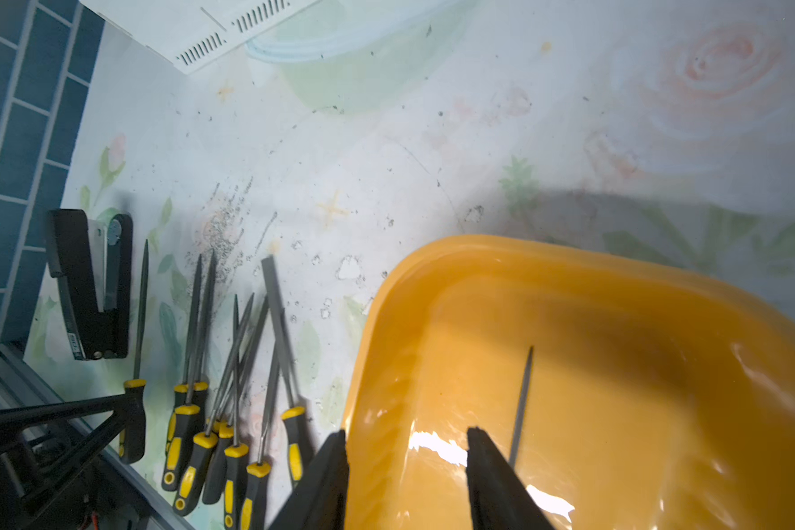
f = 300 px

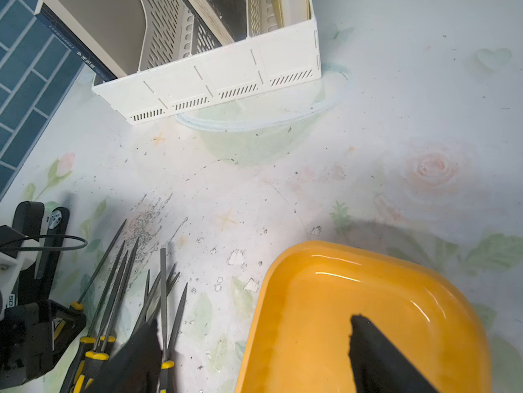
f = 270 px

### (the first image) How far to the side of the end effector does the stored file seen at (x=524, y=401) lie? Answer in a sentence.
Laterally, the stored file seen at (x=524, y=401) lies away from the gripper tips by 7.1 cm right.

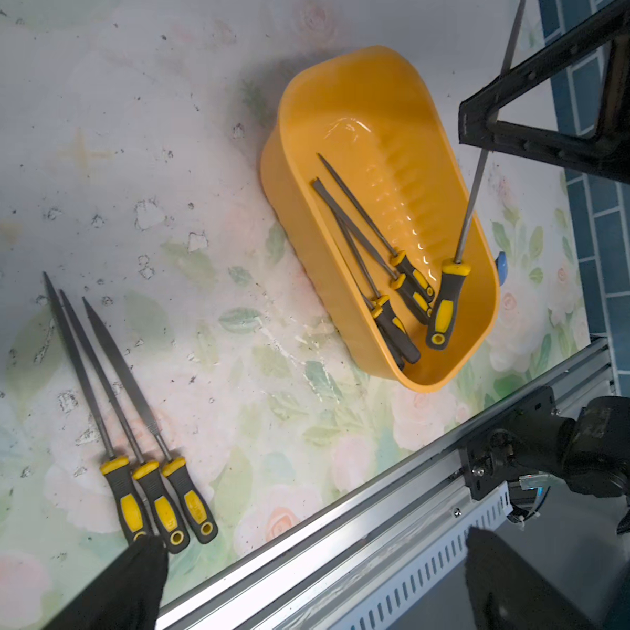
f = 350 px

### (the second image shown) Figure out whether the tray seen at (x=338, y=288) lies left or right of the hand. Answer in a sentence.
The tray seen at (x=338, y=288) is positioned to the gripper's right.

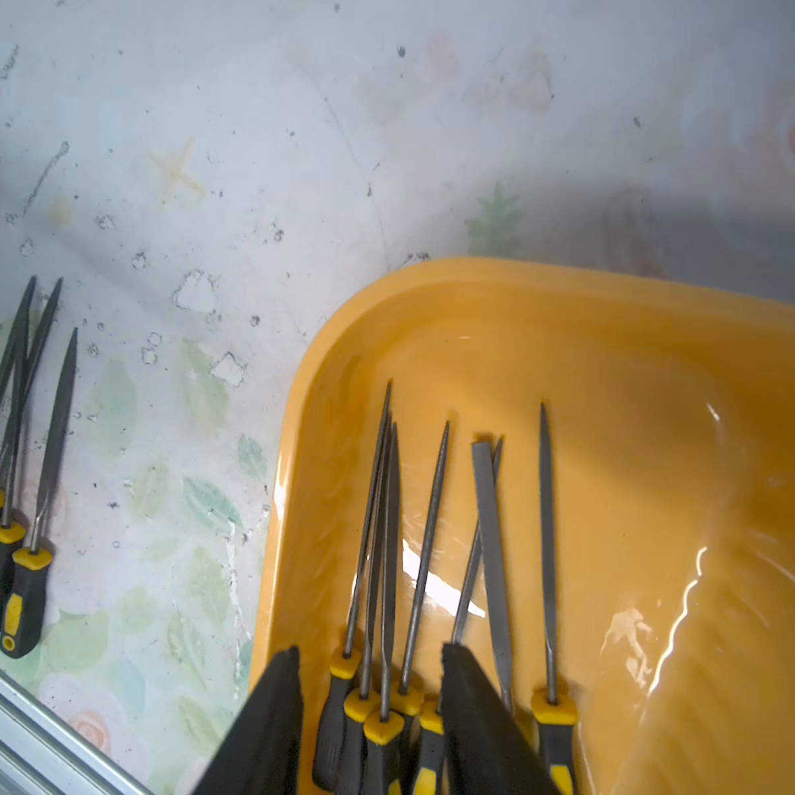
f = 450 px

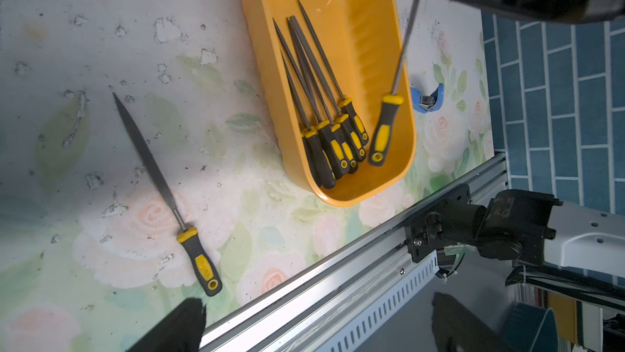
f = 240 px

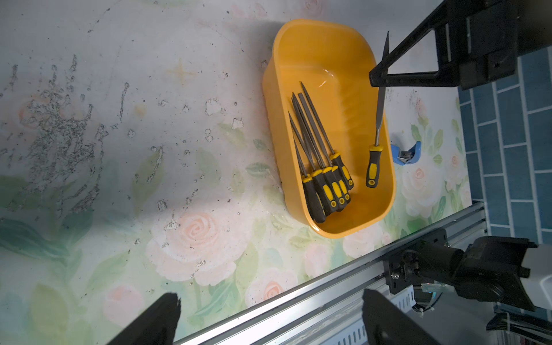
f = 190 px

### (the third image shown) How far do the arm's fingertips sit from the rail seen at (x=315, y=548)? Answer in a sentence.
Measured from the fingertips, the rail seen at (x=315, y=548) is 24.3 cm away.

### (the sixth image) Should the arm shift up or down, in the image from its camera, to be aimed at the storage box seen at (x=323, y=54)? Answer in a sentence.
In image space, the end effector points at the storage box seen at (x=323, y=54) after moving up.

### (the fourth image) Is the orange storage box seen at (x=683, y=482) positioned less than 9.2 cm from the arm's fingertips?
No.

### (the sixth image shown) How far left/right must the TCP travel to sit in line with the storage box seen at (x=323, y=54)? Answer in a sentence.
The horizontal offset in the image from the tool tip to the storage box seen at (x=323, y=54) is 7.4 cm right.

